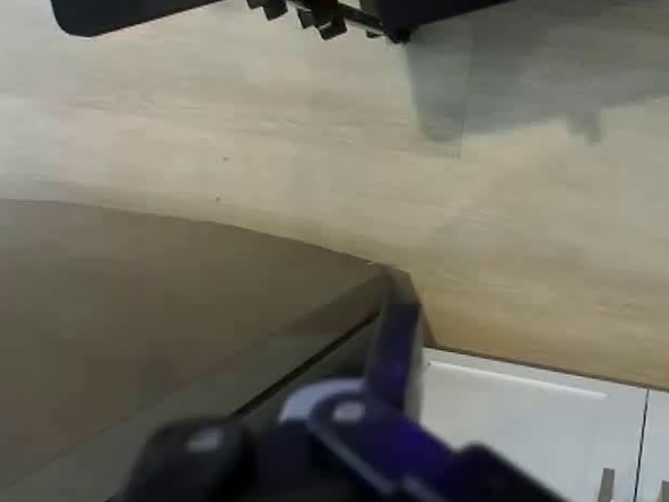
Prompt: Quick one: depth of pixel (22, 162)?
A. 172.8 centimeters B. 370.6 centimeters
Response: A

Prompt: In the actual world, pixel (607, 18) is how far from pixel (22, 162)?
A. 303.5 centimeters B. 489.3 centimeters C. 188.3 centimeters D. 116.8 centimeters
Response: D

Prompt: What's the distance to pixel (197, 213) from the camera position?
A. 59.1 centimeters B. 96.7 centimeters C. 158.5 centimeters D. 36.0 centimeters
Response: C

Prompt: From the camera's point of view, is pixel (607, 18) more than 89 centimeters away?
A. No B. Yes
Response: B

